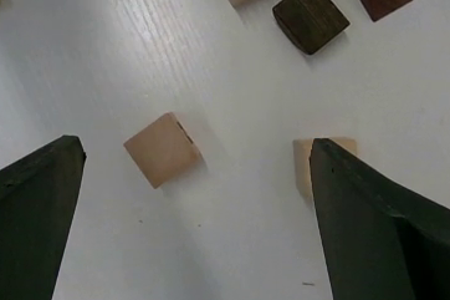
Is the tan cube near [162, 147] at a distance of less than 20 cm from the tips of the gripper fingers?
Yes.
